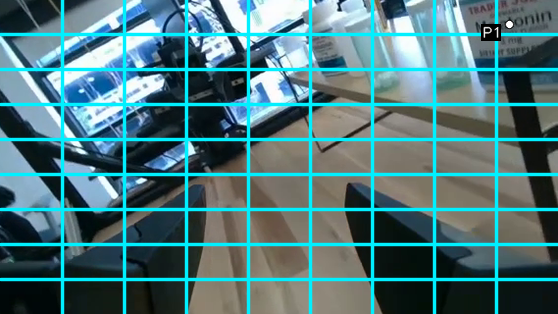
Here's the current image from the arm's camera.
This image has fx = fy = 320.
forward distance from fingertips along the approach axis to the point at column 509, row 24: 2.7 inches
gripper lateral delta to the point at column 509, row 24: Right by 4.6 inches
